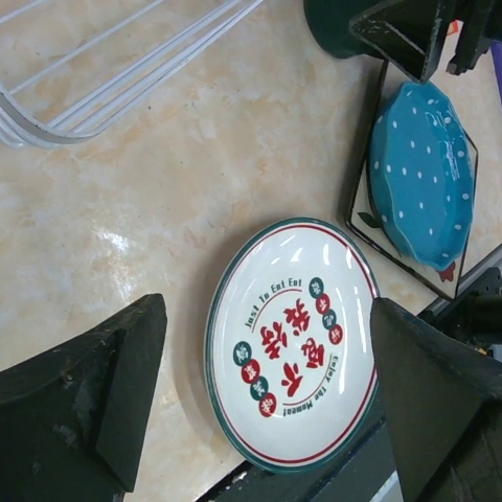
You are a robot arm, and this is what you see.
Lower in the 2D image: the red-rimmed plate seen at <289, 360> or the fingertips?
The red-rimmed plate seen at <289, 360>
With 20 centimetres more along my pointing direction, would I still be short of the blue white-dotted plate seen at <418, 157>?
Yes
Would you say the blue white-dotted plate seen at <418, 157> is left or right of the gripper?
right
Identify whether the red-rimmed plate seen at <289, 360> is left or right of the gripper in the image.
right
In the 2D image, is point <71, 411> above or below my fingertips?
Below
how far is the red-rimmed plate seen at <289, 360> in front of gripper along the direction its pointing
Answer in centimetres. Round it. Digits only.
9
